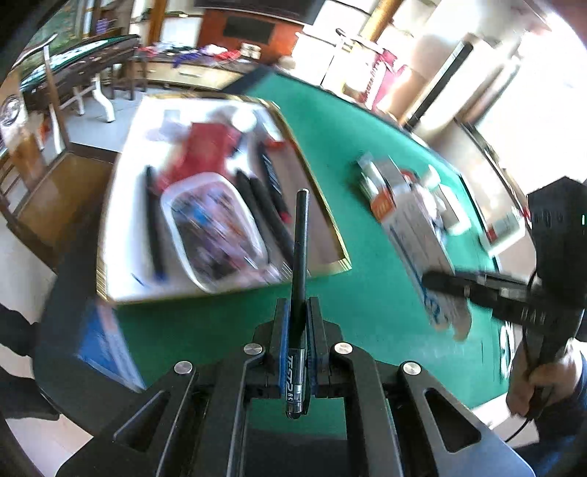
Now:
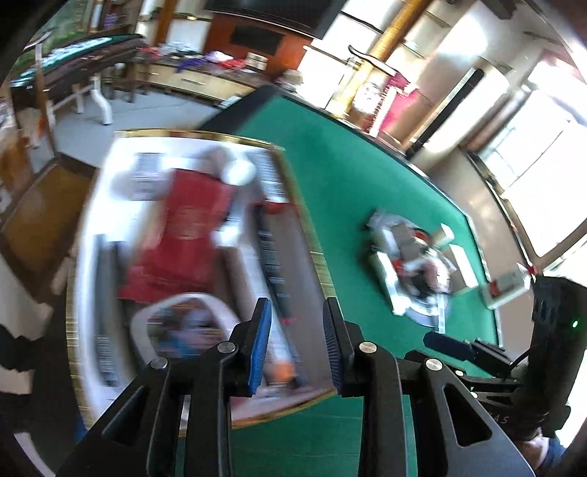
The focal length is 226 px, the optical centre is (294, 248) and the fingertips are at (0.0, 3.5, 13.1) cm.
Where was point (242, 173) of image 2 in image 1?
[247, 123]
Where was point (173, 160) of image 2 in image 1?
[190, 115]
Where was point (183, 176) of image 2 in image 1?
[199, 125]
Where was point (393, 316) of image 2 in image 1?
[381, 229]
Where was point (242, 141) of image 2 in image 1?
[246, 99]
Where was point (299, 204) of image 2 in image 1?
[297, 145]
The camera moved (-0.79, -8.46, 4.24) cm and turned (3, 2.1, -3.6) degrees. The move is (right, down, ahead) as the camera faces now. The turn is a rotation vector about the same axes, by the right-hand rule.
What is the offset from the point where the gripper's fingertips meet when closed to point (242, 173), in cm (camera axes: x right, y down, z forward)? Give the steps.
Same point in image 1: (247, 123)
Lens distortion: too large to triangulate
Depth by eye: about 25.4 cm
Right of the camera: about -6.2 cm
Down from the camera: about -8.9 cm
Offset = (right, down, depth) - fingertips = (-6.2, -8.9, 25.4) - (0.0, 3.5, 13.1) = (-6.2, -12.4, 12.3) cm
Between the fingers? no
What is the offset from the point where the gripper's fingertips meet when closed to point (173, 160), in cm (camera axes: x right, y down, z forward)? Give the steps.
Same point in image 1: (190, 115)
Lens distortion: too large to triangulate
Depth by eye: about 22.7 cm
Right of the camera: about -14.4 cm
Down from the camera: about -10.5 cm
Offset = (right, down, depth) - fingertips = (-14.4, -10.5, 22.7) - (0.0, 3.5, 13.1) = (-14.4, -14.0, 9.6) cm
Between the fingers? no
